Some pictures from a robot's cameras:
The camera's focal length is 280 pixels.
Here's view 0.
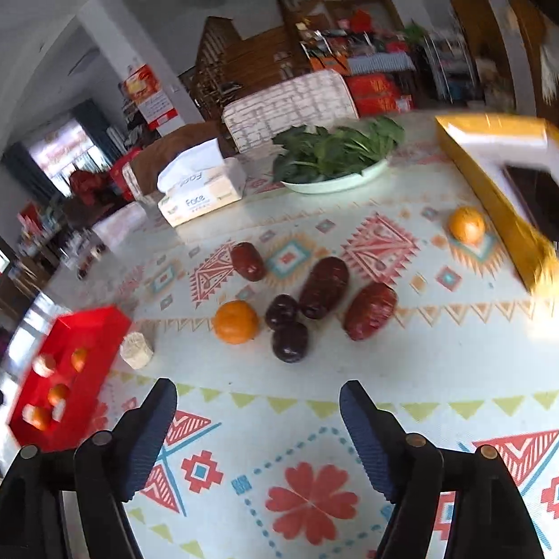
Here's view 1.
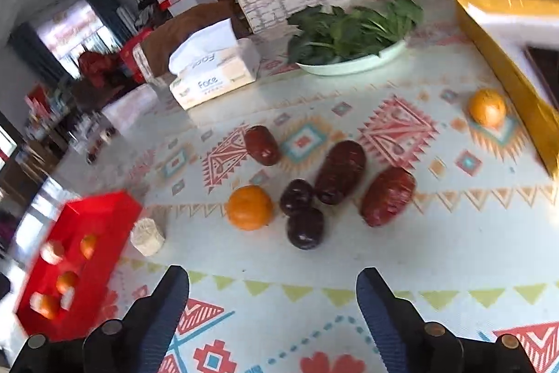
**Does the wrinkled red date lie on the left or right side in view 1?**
right

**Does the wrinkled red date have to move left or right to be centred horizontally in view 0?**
left

